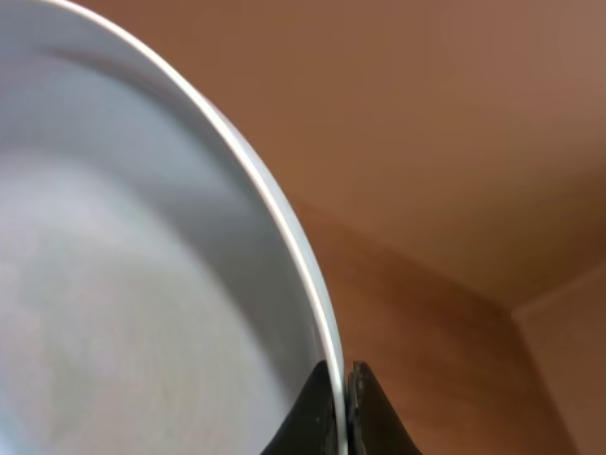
Operator: Which is more close to camera, pixel <183, 347> or pixel <540, 433>?
Options: pixel <183, 347> | pixel <540, 433>
Robot: pixel <183, 347>
Operator: camera to pixel <59, 60> longer than camera to pixel <496, 433>?
Options: Yes | No
Robot: No
Operator: depth from camera for pixel <365, 64>
Options: 0.444 m | 0.760 m
Robot: 0.444 m
Operator: Roughly how far is pixel <365, 64> from pixel <604, 81> in the actual scene?
Options: 0.624 m | 0.300 m
Robot: 0.300 m
Operator: pixel <604, 81> vs pixel <216, 243>, which is further away
Options: pixel <216, 243> | pixel <604, 81>
Robot: pixel <604, 81>
